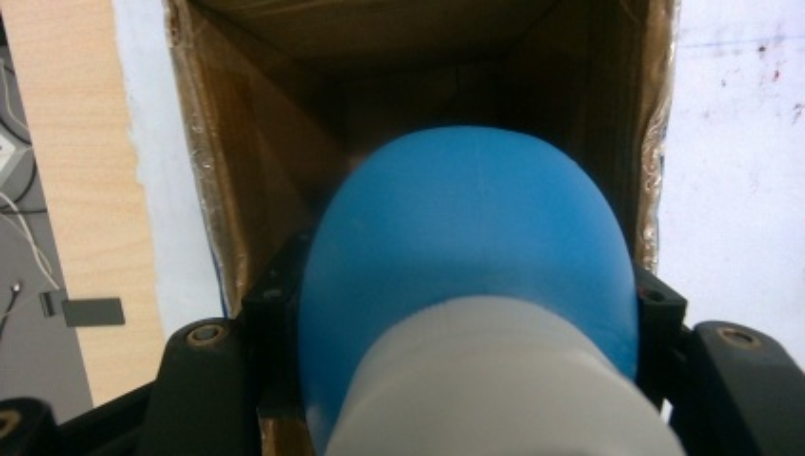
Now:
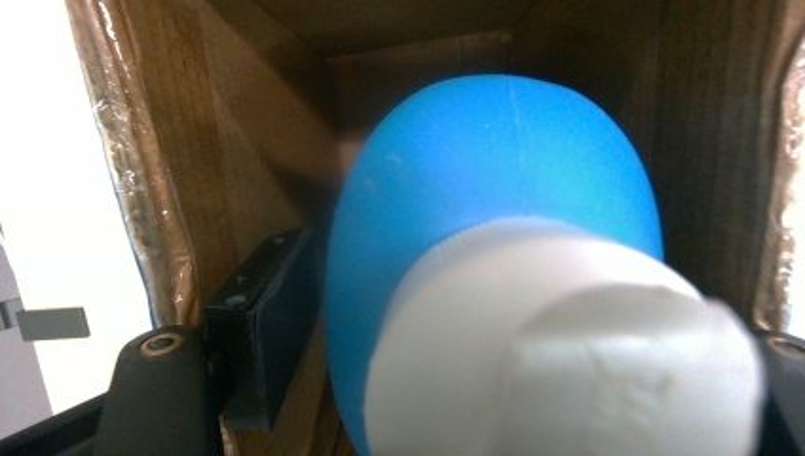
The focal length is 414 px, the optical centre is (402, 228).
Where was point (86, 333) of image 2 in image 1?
[121, 321]
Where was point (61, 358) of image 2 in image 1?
[100, 343]
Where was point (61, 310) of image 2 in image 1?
[100, 300]
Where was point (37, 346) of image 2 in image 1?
[78, 332]
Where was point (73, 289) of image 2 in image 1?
[111, 281]
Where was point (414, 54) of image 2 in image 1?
[417, 73]
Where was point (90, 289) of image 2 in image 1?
[126, 282]
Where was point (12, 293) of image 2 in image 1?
[57, 283]
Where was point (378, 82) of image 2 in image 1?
[385, 98]
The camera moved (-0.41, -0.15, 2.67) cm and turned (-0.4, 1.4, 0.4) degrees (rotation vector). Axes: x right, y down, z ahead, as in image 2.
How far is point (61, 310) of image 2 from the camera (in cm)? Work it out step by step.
Same point in image 1: (100, 300)
Lens distortion: small
Corrected for the turn = (100, 300) rotated by (0.4, -1.4, -0.4) degrees = (85, 301)
Disparity in x = 85 - 61 = 24 px
Pixels from centre = 85 - 402 = -317 px
Depth = (focal length · move right - pixels from centre · move ahead) / disparity = (414 · (-0.41) - (-317) · 2.67) / 24 = (-169.74 - (-846.39)) / 24 = 676.65 / 24 = 28.2 cm
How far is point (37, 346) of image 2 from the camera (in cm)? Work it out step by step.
Same point in image 1: (78, 332)
Lens distortion: small
Corrected for the turn = (78, 332) rotated by (0.4, -1.4, -0.4) degrees = (63, 333)
Disparity in x = 63 - 37 = 26 px
Pixels from centre = 63 - 402 = -339 px
Depth = (focal length · move right - pixels from centre · move ahead) / disparity = (414 · (-0.41) - (-339) · 2.67) / 26 = (-169.74 - (-905.13)) / 26 = 735.39 / 26 = 28.3 cm
